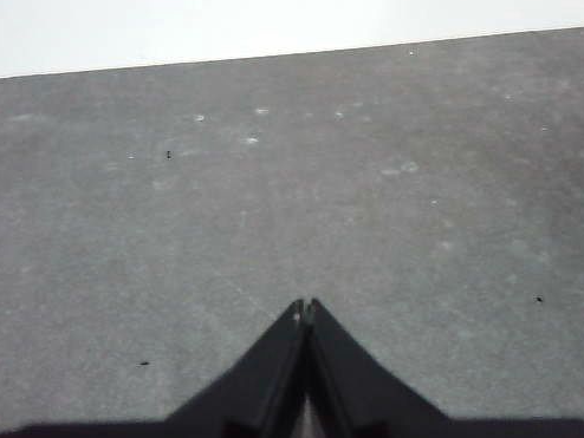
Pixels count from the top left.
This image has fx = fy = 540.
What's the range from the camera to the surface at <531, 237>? About 35.5 cm from the camera.
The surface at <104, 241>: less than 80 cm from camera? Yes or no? yes
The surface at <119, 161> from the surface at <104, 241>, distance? My estimate is 12.6 cm.
